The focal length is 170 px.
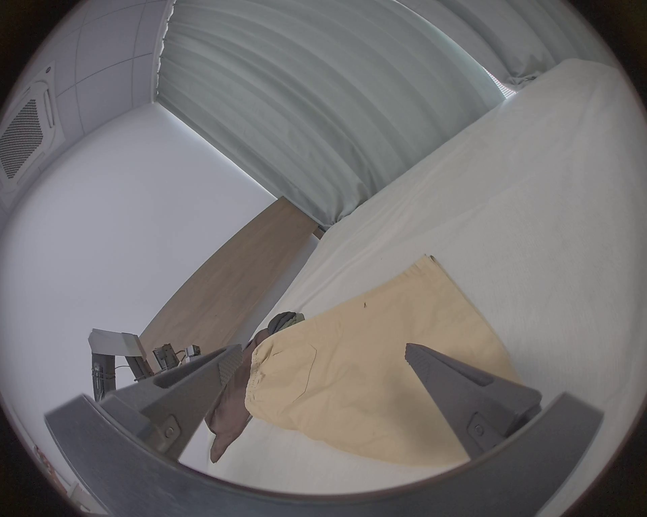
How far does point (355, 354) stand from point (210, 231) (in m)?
1.179

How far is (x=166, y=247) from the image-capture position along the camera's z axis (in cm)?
85.9

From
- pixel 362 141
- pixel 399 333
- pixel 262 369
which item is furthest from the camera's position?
pixel 362 141

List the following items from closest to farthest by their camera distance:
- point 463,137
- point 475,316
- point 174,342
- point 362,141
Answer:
point 475,316 → point 463,137 → point 174,342 → point 362,141

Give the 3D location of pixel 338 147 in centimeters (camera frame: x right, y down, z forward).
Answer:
(9.6, -67.0, 94.5)

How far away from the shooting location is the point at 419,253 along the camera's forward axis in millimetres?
305

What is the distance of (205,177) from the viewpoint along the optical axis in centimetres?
114.7

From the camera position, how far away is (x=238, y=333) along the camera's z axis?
867 mm

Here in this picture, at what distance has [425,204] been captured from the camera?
415mm

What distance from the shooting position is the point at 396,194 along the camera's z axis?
701mm

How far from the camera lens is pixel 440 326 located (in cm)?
16.8

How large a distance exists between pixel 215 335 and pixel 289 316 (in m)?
0.572

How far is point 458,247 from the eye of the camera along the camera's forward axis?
23.0 centimetres

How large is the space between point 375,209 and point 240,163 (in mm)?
1185

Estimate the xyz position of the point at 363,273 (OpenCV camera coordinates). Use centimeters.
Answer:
(10.5, 3.6, 43.4)

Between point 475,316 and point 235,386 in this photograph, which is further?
point 235,386

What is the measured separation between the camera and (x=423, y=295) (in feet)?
0.726

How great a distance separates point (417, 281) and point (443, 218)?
0.165m

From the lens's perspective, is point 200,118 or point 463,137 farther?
point 200,118

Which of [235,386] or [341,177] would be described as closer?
[235,386]

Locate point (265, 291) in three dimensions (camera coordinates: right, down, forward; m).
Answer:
(-0.347, 0.201, 1.030)

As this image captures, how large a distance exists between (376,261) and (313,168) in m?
0.951

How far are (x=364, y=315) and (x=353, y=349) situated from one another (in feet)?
0.211
